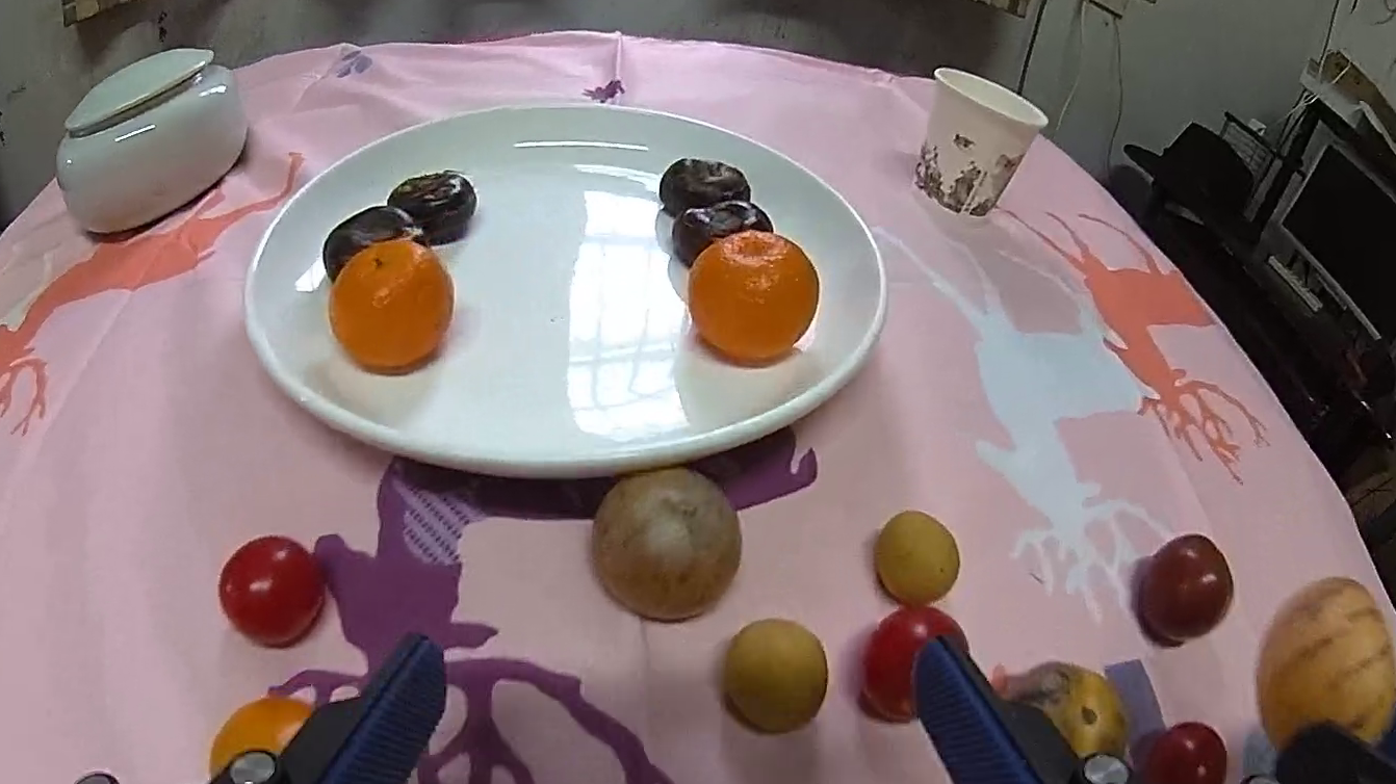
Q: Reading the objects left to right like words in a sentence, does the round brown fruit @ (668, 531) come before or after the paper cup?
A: before
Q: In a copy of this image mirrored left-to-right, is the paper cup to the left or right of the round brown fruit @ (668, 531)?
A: left
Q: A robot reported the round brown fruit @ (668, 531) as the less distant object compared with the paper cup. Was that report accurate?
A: yes
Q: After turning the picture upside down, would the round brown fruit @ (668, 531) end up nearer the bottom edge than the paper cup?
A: no
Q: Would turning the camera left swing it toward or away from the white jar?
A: toward
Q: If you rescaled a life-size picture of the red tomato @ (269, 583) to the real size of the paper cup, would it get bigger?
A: yes
